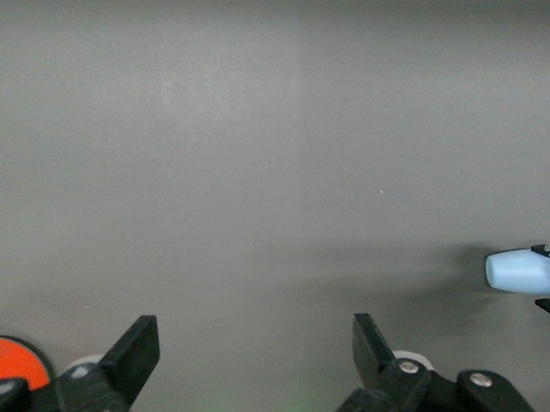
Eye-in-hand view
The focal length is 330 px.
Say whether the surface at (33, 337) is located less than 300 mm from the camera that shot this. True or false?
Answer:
False.
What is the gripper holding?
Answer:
Nothing can be seen held between the gripper's fingers.
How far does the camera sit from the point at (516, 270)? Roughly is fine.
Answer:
It's 518 mm away.
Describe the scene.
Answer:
A plain grey surface fills most of the view, with soft shadows across it. Two black gripper fingers with metal screws come in from the bottom edge, and a round orange piece with a dark rim sits in the lower left corner. At the right edge there is a pale blue rounded object with black parts beside it, cut off by the frame.
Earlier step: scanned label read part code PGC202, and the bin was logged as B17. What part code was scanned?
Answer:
PGC202
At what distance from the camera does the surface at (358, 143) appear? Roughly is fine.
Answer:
Maybe 545 mm.
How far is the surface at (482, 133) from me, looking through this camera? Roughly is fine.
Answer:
It's roughly 542 mm from the lens.
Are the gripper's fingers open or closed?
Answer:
Open, spread apart
